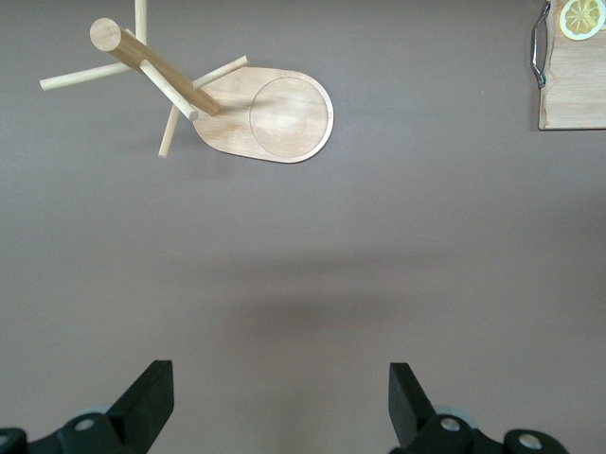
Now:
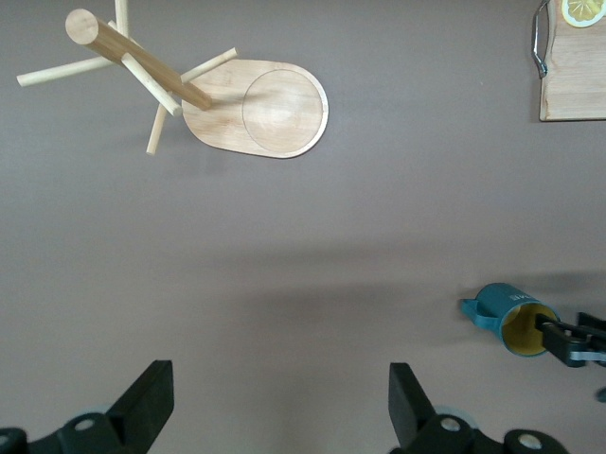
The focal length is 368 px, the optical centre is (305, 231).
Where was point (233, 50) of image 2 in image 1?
[244, 58]
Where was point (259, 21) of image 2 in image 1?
[268, 30]
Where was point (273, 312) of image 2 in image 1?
[276, 314]
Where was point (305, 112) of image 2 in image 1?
[311, 118]
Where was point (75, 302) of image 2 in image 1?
[81, 302]
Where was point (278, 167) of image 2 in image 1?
[284, 172]
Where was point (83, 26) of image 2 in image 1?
[107, 34]
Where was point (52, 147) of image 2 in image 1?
[63, 149]
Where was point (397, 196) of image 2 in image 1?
[399, 201]
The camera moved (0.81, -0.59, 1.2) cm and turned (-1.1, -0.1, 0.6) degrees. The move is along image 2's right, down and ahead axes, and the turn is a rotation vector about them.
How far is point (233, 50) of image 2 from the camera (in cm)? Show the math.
Match in image 1: (244, 58)
Lens distortion: small
Without the rotation = (244, 58) rotated by (1.1, 0.1, -0.6) degrees = (242, 50)
Disparity in x = 242 - 233 = 9 px, too small to triangulate
Depth by eye ≈ 39.9 cm
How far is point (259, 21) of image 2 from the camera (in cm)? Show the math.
Match in image 1: (268, 30)
Lens distortion: small
Without the rotation = (268, 30) rotated by (1.1, 0.1, -0.6) degrees = (266, 21)
Disparity in x = 266 - 259 = 7 px, too small to triangulate
Depth by eye ≈ 52.7 cm
